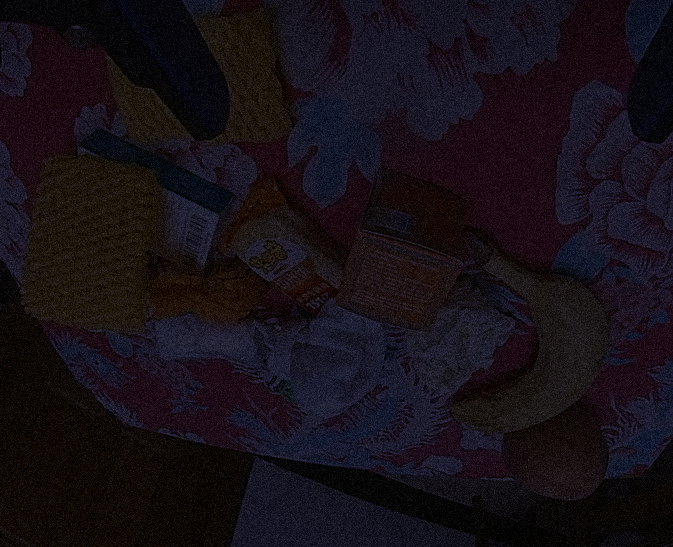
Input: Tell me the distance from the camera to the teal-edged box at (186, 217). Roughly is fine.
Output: I'd say 234 millimeters.
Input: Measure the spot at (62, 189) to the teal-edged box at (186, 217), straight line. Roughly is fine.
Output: 70 millimeters or so.
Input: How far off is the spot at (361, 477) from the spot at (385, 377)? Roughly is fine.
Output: roughly 1526 millimeters
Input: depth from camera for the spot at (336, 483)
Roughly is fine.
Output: 1614 millimeters or so.
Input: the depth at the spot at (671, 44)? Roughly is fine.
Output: Around 70 millimeters.
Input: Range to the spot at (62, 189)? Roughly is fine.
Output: I'd estimate 213 millimeters.
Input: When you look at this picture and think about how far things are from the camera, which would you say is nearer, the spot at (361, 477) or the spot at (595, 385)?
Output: The spot at (595, 385) sits closer.
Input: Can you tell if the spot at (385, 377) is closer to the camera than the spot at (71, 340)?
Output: yes
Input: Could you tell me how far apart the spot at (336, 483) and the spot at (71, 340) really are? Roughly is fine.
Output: Somewhere around 1415 millimeters.
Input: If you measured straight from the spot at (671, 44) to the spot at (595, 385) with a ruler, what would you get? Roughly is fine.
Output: Somewhere around 271 millimeters.
